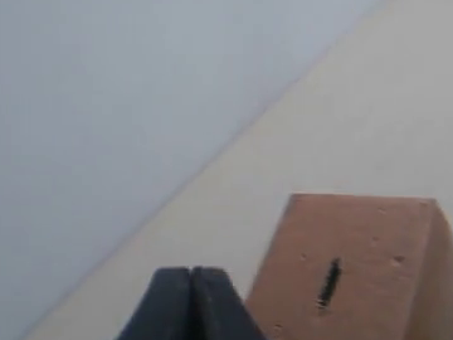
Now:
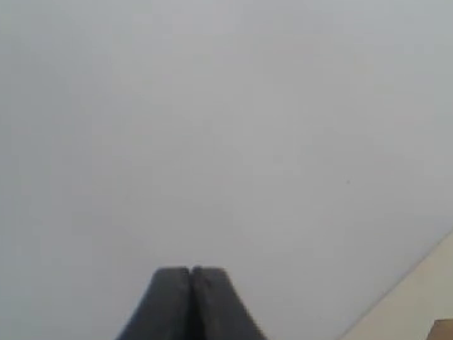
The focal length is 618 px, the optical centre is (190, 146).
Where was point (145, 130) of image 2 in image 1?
out of view
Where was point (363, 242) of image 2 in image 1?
[204, 103]
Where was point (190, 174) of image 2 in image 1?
[17, 17]
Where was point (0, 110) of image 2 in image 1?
out of view
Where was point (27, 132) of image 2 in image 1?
out of view
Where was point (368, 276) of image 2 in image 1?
[205, 138]
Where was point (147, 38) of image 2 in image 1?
out of view
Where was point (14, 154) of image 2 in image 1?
out of view
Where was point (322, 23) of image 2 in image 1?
out of view
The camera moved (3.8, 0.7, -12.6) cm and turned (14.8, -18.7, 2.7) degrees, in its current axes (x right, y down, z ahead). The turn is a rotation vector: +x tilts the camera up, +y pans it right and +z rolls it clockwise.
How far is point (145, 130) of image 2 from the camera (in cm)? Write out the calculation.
In image 1: out of view, so can't triangulate
Depth by eye ≈ 78.1 cm
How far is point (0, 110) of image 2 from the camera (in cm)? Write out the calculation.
In image 1: out of view, so can't triangulate
Depth by eye ≈ 72.5 cm
